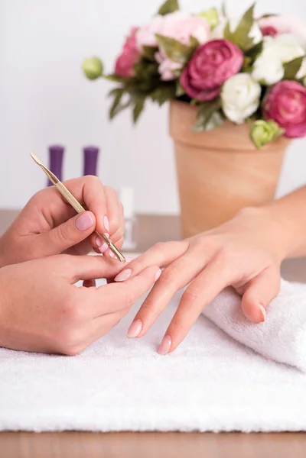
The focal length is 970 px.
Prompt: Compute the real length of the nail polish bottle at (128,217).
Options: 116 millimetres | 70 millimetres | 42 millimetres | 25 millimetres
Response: 70 millimetres

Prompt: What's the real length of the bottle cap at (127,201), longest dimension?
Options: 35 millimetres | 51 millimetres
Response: 35 millimetres

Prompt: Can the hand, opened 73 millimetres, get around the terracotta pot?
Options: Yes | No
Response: No

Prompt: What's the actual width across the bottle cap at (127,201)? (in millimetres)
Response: 14 millimetres.

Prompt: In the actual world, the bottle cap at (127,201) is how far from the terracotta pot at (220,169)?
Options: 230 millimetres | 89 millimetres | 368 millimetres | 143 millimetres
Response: 143 millimetres

